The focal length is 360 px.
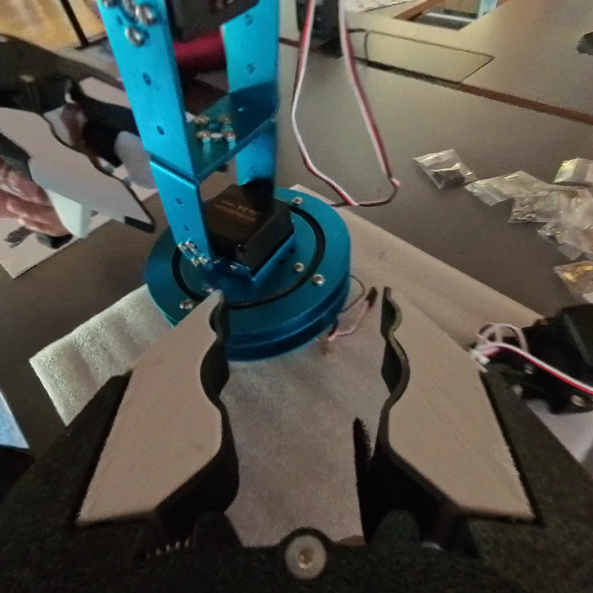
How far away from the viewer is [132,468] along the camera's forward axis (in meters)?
0.066

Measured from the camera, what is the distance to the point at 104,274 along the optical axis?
1.093 ft

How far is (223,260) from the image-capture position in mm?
196

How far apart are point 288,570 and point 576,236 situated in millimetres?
340

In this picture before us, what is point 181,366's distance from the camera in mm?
93

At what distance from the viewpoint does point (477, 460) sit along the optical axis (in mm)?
65

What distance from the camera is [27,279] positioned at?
34.1cm

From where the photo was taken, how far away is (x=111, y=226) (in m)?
0.377

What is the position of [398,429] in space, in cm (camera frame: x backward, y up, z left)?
(-7.3, -2.8, -2.2)

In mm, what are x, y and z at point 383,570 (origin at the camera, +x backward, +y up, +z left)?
(-46, -38, -12)

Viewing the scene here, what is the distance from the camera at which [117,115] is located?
0.247 m

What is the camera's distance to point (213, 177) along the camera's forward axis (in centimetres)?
41.6

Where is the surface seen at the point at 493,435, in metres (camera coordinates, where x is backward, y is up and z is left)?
(-0.071, -0.029, -0.041)

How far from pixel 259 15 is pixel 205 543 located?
0.556 feet
